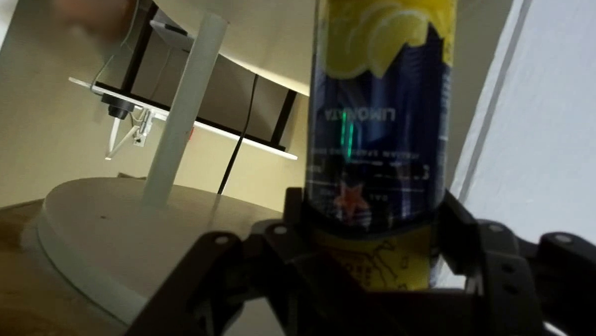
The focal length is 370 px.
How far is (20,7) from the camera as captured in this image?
2.21 m

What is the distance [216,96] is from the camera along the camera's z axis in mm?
2442

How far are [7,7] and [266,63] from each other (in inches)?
97.75

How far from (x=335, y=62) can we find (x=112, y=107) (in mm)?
2183

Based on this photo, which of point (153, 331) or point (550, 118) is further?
point (550, 118)

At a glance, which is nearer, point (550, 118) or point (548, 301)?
point (548, 301)

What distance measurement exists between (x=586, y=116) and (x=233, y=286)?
0.700 feet

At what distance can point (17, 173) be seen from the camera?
2356 millimetres

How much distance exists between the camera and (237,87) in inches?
95.95

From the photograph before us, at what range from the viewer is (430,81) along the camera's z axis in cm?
12.6

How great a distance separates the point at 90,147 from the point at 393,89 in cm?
274.1

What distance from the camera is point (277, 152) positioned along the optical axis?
1998mm

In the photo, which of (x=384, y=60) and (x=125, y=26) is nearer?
(x=384, y=60)

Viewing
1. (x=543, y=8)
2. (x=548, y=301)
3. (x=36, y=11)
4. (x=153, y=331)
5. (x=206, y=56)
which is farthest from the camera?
(x=36, y=11)

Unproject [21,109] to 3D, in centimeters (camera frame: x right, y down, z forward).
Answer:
(-174.2, -37.0, 230.0)

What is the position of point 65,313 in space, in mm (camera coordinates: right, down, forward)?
(-135, 84, 212)

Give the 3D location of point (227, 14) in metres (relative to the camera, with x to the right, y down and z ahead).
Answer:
(-0.082, -0.180, 0.429)

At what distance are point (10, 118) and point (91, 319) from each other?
2702 mm

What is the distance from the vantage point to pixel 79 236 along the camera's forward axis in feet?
0.90

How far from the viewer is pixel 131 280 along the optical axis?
0.766ft

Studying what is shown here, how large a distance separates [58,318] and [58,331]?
1.3cm

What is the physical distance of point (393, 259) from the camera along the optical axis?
0.428 feet

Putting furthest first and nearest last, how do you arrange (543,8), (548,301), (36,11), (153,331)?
(36,11) > (543,8) > (548,301) > (153,331)
